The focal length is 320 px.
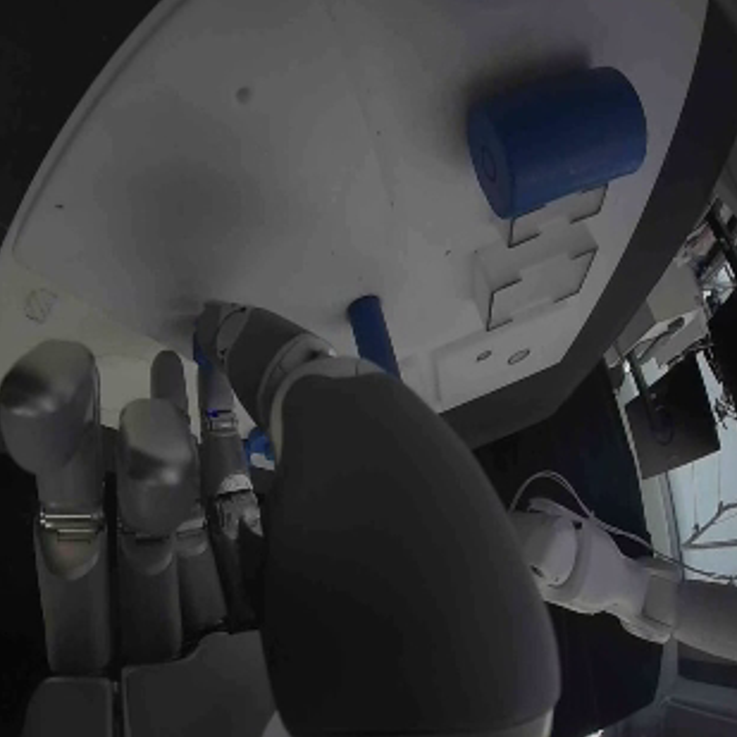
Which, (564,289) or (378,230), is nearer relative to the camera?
(378,230)

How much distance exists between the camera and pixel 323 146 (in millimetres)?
87

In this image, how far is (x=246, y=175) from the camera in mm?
84

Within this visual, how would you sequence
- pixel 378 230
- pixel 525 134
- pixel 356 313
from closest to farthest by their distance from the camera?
1. pixel 525 134
2. pixel 378 230
3. pixel 356 313

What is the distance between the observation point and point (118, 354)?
0.13m

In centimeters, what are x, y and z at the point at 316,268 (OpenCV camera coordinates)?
(-2.0, -3.2, 12.5)

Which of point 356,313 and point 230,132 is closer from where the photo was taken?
point 230,132

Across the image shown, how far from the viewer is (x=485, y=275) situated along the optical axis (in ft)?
0.55

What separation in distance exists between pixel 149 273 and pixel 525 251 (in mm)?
167

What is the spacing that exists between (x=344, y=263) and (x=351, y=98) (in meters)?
0.06

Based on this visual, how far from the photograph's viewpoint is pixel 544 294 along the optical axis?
18.7 cm

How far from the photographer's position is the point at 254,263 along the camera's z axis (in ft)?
0.36

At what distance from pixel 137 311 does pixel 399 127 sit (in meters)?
0.11

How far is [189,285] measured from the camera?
0.10m

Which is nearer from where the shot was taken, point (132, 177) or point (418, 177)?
point (132, 177)

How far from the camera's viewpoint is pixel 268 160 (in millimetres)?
84

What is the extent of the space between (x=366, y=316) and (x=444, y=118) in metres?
0.07

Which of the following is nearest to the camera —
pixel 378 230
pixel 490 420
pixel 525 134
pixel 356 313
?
pixel 525 134

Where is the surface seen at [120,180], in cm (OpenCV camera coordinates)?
(-6.3, -4.5, 6.6)

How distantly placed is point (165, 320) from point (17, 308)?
0.07 m

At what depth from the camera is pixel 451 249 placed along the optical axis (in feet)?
0.53

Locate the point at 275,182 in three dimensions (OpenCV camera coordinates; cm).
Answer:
(-2.5, -4.6, 9.0)
